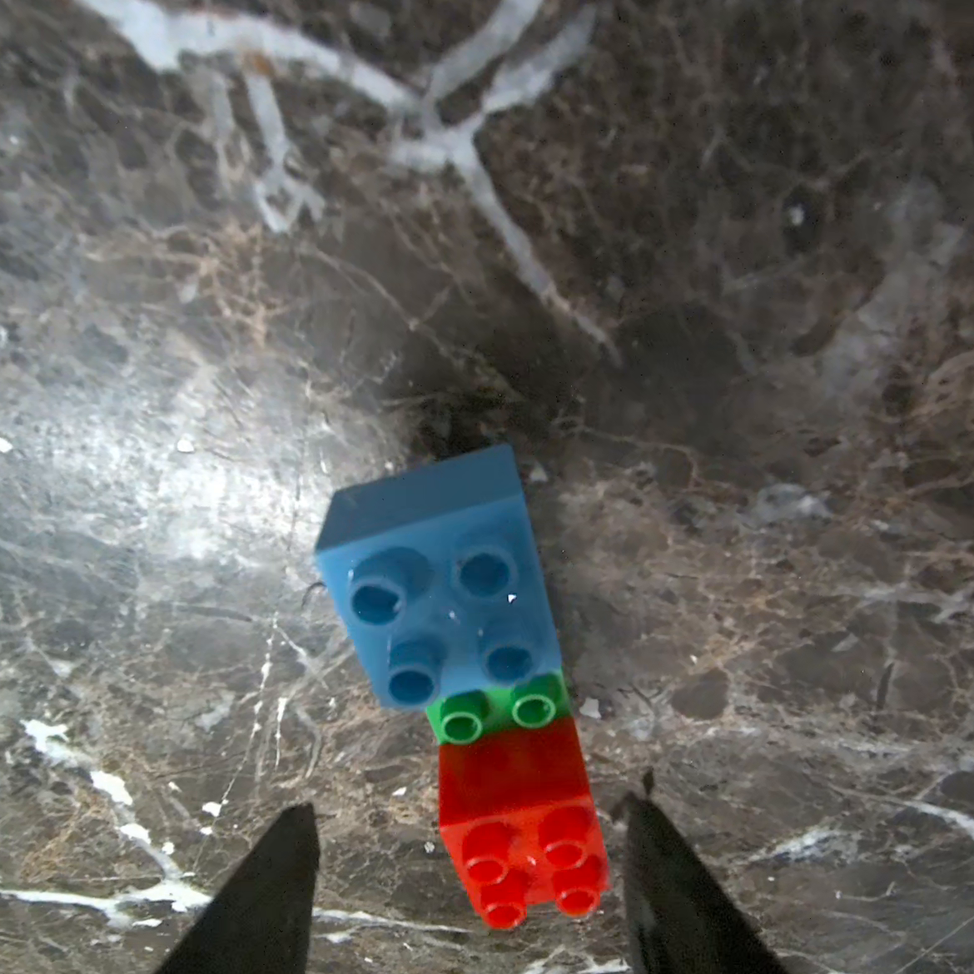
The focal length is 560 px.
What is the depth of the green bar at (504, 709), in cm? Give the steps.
Actual size ~ 2.9 cm
Opposite edges: (433, 726), (568, 695)
Size in the image = sqrt((568 - 433)**2 + (726 - 695)**2) = 139 px
Distance = focal length * actual size / size in the image = 560 * 2.9 / 139 = 11.7 cm
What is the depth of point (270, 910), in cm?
7.4
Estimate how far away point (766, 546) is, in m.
0.130
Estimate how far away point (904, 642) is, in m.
0.145
